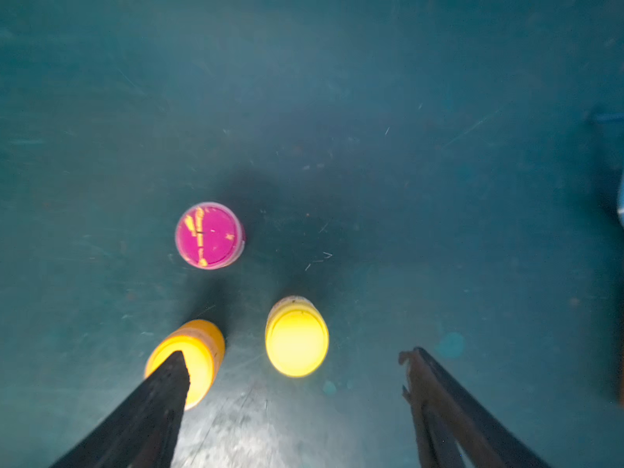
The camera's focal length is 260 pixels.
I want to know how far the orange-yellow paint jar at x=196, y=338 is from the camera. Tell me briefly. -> The orange-yellow paint jar at x=196, y=338 sits about 135mm away.
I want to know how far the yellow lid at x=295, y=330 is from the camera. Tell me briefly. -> The yellow lid at x=295, y=330 sits about 139mm away.
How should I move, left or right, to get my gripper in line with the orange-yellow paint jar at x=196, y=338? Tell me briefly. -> The orange-yellow paint jar at x=196, y=338? left.
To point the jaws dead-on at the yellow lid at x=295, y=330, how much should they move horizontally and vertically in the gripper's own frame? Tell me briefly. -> Move the gripper 1mm right and 23mm down.
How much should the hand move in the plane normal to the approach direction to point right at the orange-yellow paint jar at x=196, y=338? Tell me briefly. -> Shift 50mm left and 24mm down.
